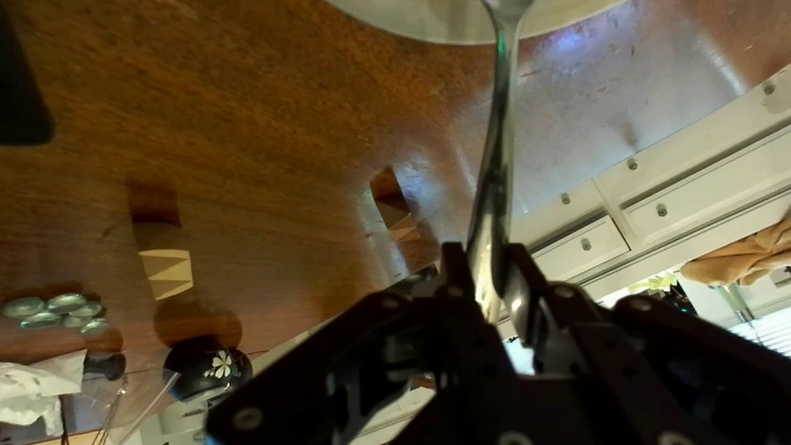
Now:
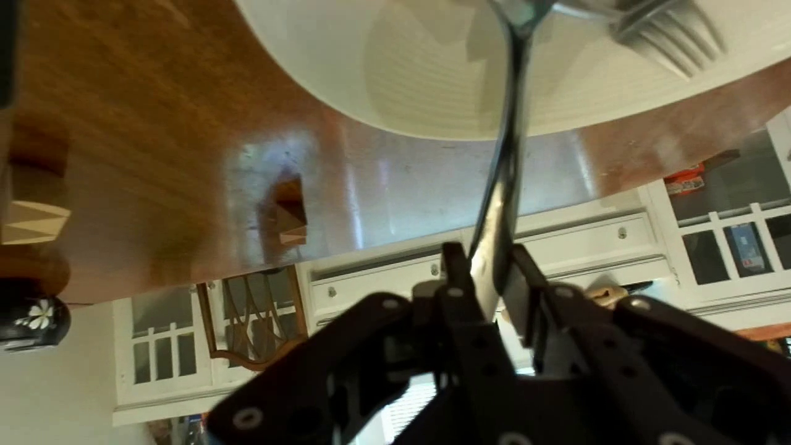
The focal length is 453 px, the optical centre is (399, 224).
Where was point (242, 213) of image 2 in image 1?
[351, 222]
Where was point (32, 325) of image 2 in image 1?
[217, 374]
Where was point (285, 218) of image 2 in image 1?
[389, 213]
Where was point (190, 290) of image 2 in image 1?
hidden
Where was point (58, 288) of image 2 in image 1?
[236, 340]
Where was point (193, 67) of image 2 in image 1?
[225, 65]
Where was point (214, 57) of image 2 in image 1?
[238, 45]
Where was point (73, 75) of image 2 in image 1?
[132, 112]
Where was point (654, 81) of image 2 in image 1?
out of view
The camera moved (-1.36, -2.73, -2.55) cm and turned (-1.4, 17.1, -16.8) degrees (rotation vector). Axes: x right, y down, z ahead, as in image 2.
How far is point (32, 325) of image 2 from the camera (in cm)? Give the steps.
Match in image 1: (217, 374)
Lens distortion: small
With the camera's turn undone = (217, 374) rotated by (1.4, -17.1, 16.8) degrees = (-9, 299)
Parallax in x = -9 − 32 = -41 px
Pixels from centre = -9 − 399 = -408 px
Depth = (focal length × move right − pixels from centre × move ahead) ÷ parallax = (453 × (-1.36) − (-408) × (-2.55)) ÷ (-41) = (-616.08 − 1040.4) ÷ (-41) = -1656.48 ÷ (-41) = 40.4 cm
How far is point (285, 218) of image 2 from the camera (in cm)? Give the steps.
Match in image 1: (389, 213)
Lens distortion: small
With the camera's turn undone = (389, 213) rotated by (1.4, -17.1, 16.8) degrees = (256, 178)
Parallax in y = 178 − 218 = -40 px
Pixels from centre = 178 − 224 = -46 px
Depth = (focal length × move down − pixels from centre × move ahead) ÷ parallax = (453 × (-2.73) − (-46) × (-2.55)) ÷ (-40) = (-1236.69 − 117.3) ÷ (-40) = -1353.99 ÷ (-40) = 33.8 cm
